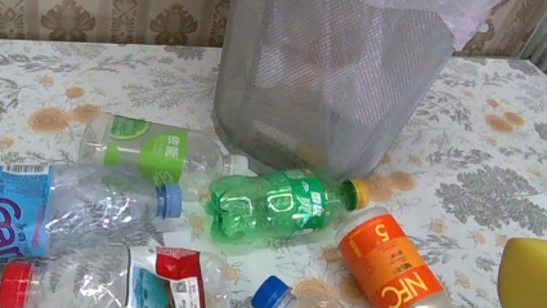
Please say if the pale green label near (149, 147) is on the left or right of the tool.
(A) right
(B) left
(B) left

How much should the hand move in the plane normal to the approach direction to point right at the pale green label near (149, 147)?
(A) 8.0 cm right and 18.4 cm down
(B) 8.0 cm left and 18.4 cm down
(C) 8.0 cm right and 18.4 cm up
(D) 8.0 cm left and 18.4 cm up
(B) 8.0 cm left and 18.4 cm down

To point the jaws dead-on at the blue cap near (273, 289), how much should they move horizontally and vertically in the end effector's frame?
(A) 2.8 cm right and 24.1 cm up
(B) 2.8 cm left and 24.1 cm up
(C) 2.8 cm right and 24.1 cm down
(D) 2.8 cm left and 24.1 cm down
(C) 2.8 cm right and 24.1 cm down

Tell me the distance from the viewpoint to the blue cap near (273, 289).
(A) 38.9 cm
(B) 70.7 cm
(A) 38.9 cm

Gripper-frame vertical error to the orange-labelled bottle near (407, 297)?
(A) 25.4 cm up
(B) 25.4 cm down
(B) 25.4 cm down

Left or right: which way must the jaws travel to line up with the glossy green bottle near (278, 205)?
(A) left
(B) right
(B) right

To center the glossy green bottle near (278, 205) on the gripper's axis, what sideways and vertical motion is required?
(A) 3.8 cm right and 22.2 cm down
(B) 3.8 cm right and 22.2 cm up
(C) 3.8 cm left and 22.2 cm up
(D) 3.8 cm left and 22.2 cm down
(A) 3.8 cm right and 22.2 cm down

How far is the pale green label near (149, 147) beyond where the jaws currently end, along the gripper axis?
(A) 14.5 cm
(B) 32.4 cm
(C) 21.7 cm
(B) 32.4 cm

